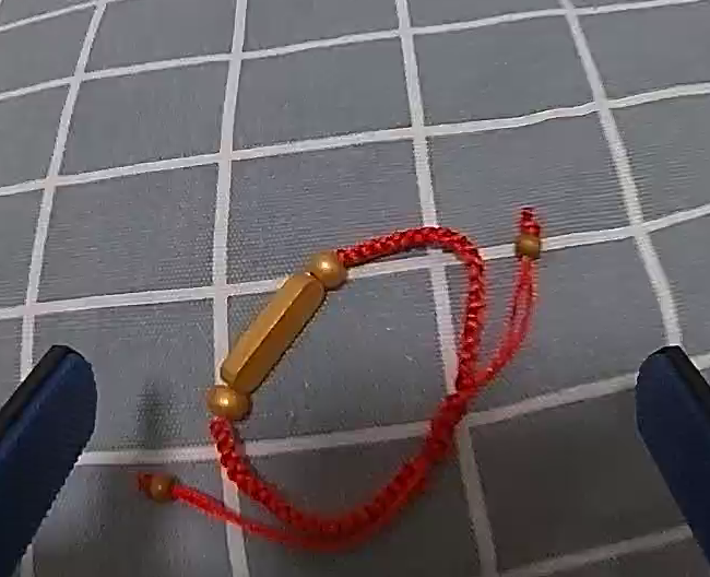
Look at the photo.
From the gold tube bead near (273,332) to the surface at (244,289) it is 0.7 in.
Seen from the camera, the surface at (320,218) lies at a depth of 6.3 in.
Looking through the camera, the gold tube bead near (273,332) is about 5.6 in away.
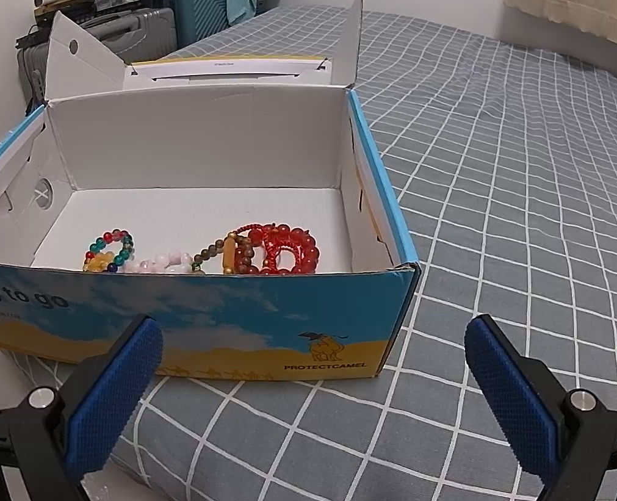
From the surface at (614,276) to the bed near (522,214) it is 5.4 in.
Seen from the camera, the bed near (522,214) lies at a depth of 15.4 in.
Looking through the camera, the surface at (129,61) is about 33.2 in away.
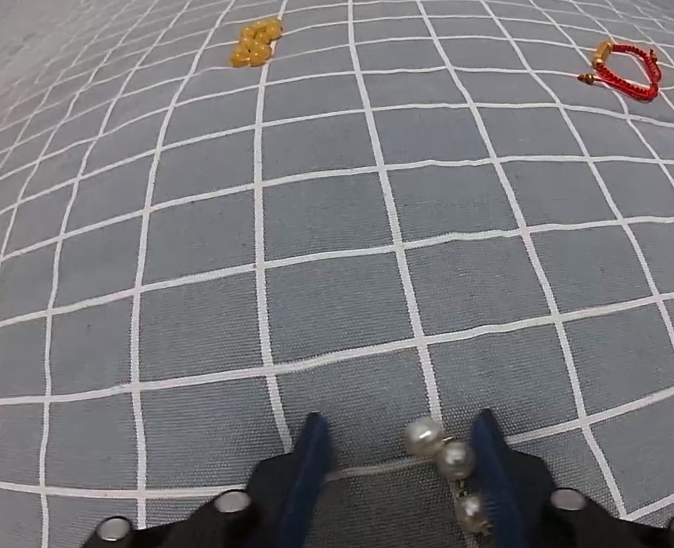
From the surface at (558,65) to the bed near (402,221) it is 6.4 in.
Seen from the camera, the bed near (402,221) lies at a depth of 5.9 in.
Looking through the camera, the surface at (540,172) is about 6.2 in away.
